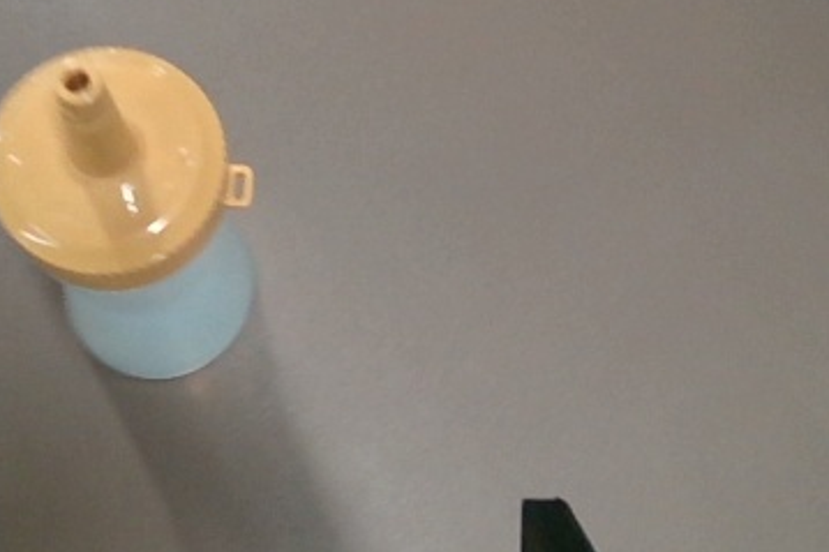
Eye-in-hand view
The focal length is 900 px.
For alignment with the orange cap, what lateral step should the arm take?
A. 0.03 metres left
B. 0.03 metres right

A.

What's the vertical misalignment between the gripper heading and the orange cap, seen in the wrist cam?
A. 0.06 metres down
B. 0.06 metres up

B.

depth of the orange cap
A. 0.33 metres
B. 0.19 metres

B.

